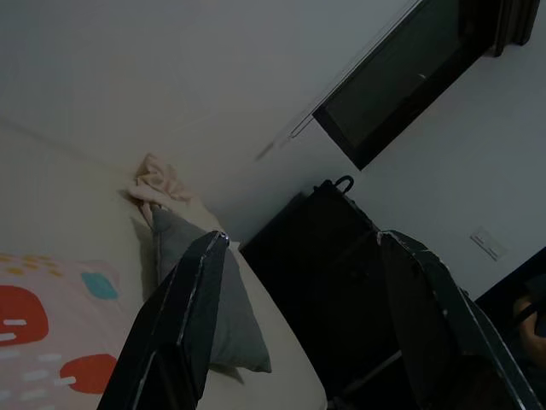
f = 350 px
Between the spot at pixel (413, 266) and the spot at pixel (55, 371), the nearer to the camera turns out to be the spot at pixel (413, 266).
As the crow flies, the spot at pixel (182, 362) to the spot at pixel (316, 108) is 139.7 centimetres.
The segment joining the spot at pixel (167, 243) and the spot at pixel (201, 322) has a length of 77.3 centimetres.
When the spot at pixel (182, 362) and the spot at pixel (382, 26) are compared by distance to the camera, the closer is the spot at pixel (182, 362).
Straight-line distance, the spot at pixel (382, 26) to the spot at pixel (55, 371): 139.2 centimetres.
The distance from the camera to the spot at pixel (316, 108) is 139.0 centimetres.
